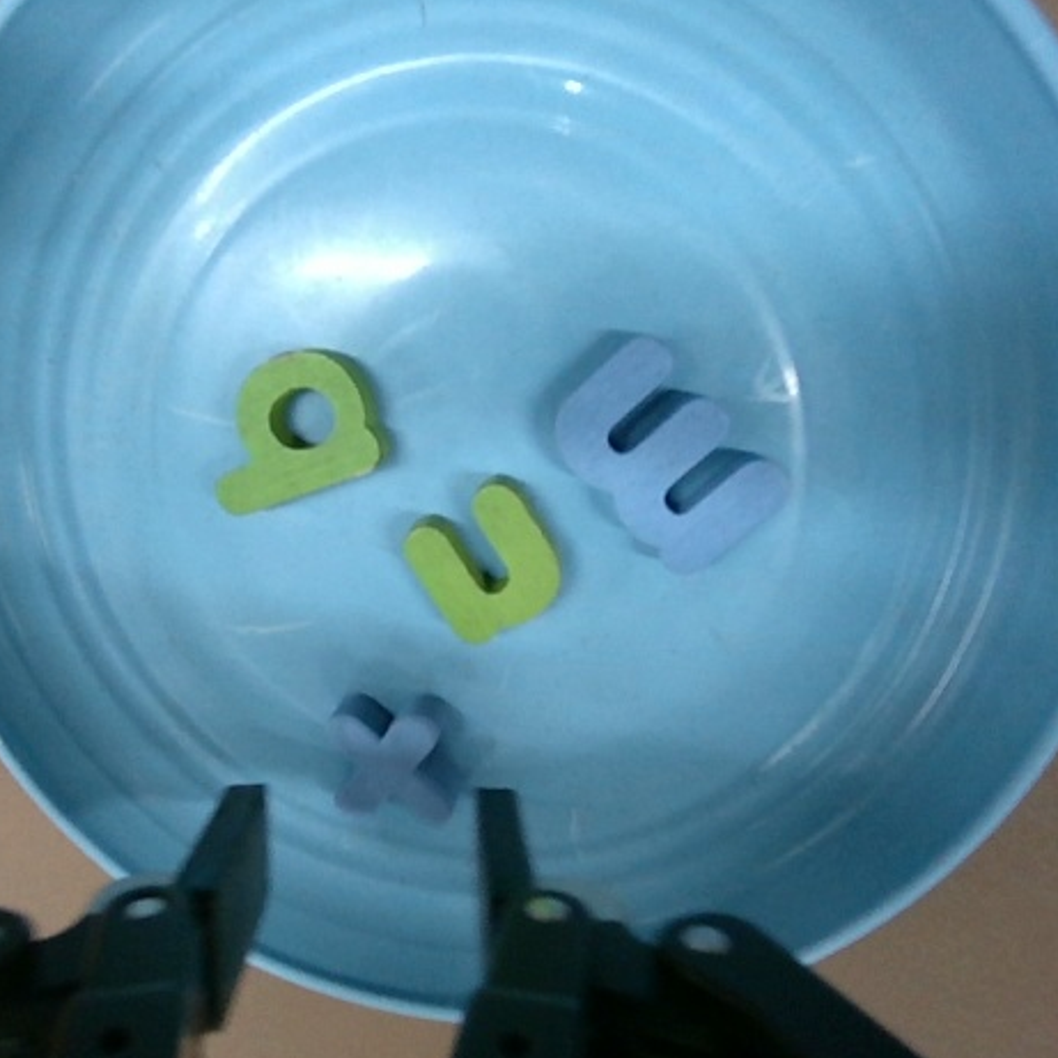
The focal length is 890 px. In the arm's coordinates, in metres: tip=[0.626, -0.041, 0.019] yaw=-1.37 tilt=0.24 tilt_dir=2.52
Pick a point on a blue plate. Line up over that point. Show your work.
Blue plate: pixel (841, 184)
Going straight down, the gripper lands at: (385, 821)
Gap right in the image ≈ 0.075 m
Gap up in the image ≈ 0.117 m
Image right, in the arm's axes = (cos(yaw), sin(yaw)) = (cos(-1.37), sin(-1.37)) = (0.199, -0.980)
Image up, in the arm's axes = (-sin(yaw), cos(yaw)) = (0.980, 0.199)
Move = gap right × image right + gap up × image up = 0.075 × (0.199, -0.980) + 0.117 × (0.980, 0.199) = (0.130, -0.050) m
Target = tip + move = (0.626, -0.041) + (0.130, -0.050) = (0.756, -0.091) m
Length of the move = √(0.130² + (-0.050)²) = 0.139 m
Lined up to begin with (within 0.02 m)? 0.139 ≥ 0.02, so no
